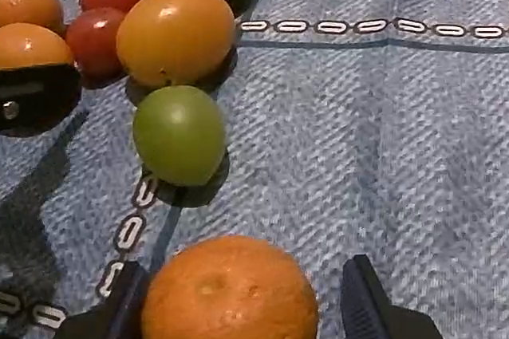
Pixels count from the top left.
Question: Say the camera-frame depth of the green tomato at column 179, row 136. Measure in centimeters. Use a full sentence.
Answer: The green tomato at column 179, row 136 sits 13.6 cm from the camera.

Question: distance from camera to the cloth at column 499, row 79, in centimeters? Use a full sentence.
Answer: The camera is separated from the cloth at column 499, row 79 by 15.6 cm.

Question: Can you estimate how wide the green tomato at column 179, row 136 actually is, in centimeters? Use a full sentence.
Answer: The width of the green tomato at column 179, row 136 is 2.7 cm.

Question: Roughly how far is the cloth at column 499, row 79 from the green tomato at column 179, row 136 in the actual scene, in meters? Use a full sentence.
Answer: A straight line from the cloth at column 499, row 79 to the green tomato at column 179, row 136 would be 0.112 m long.

